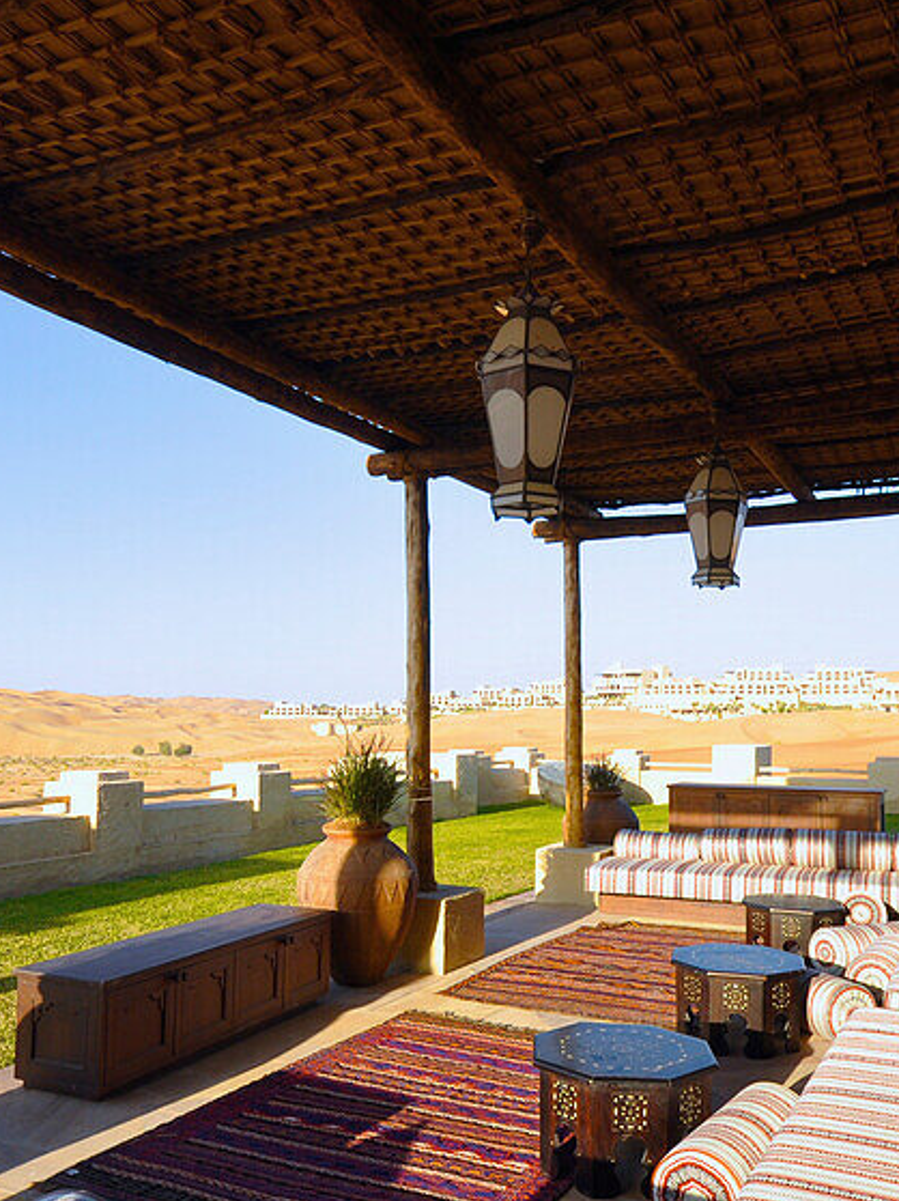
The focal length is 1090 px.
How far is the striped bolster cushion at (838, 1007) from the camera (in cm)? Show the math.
Edge pixels: (806, 1004), (877, 1004)
Physical size ~ 34.1 cm
Apparent size = 877 - 806 = 71 px
Distance from the camera = focal length * physical size / apparent size = 1090 * 34.1 / 71 = 523.5 cm
